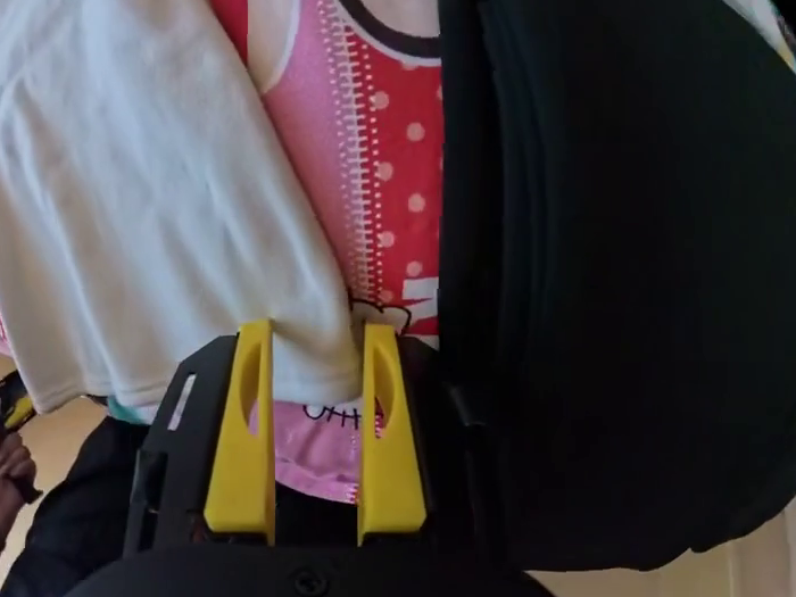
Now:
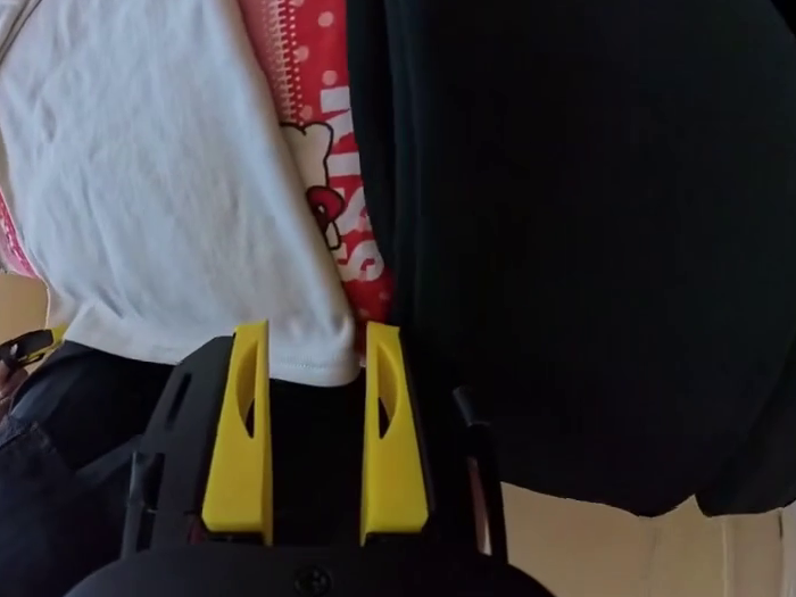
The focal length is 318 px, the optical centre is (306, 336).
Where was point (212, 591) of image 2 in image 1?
on the gripper
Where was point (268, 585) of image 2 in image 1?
on the gripper
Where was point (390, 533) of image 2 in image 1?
on the gripper
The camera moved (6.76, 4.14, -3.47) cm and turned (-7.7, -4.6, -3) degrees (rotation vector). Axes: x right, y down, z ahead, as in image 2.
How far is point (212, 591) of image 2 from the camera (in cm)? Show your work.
Same point in image 1: it moves with the camera, so can't triangulate
Depth ≈ 4.2 cm
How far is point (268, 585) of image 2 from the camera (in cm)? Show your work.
Same point in image 1: it moves with the camera, so can't triangulate
Depth ≈ 4.4 cm
